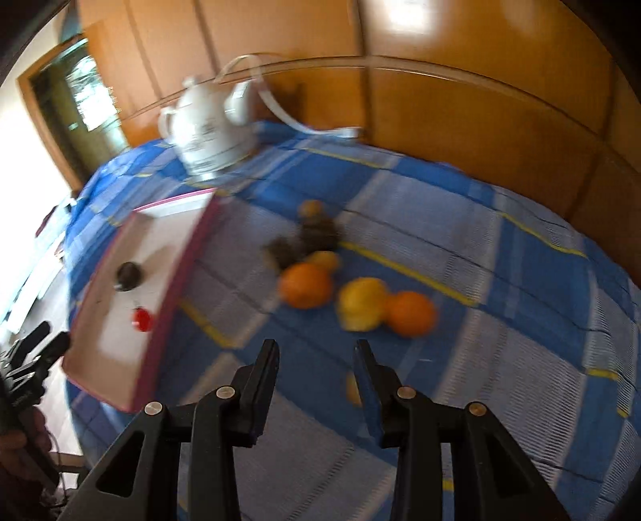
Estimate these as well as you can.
<question>Does the yellow fruit have a width larger than 0.055 m?
(1) No
(2) Yes</question>
<answer>1</answer>
<question>Which sits closer to the camera, the yellow fruit or the tray, in this frame?
(1) the yellow fruit
(2) the tray</question>
<answer>1</answer>
